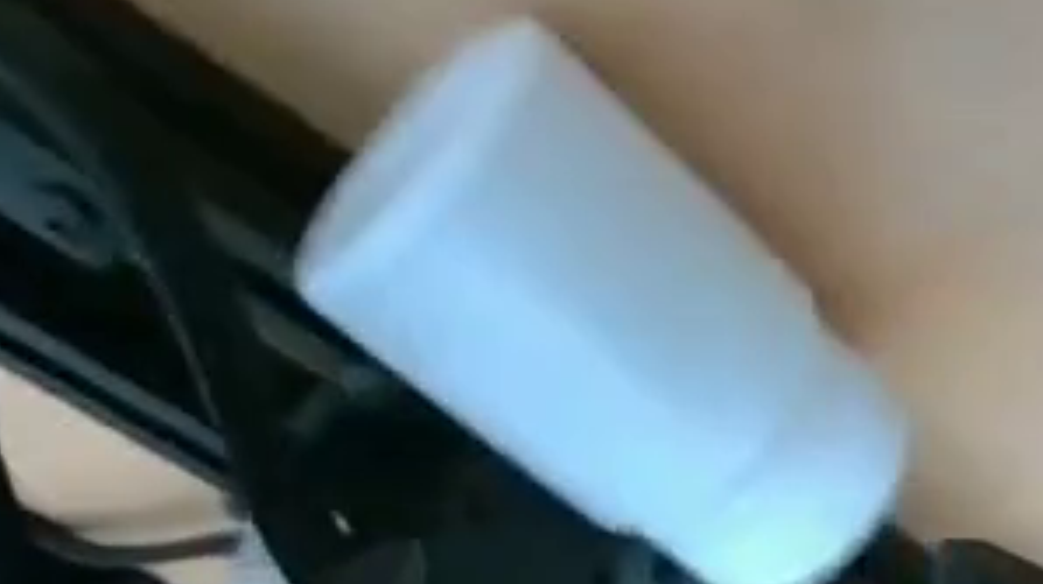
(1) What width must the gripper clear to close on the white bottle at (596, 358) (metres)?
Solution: About 0.040 metres
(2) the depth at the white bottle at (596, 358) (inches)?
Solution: About 4.9 inches
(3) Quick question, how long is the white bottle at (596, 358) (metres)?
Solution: About 0.077 metres
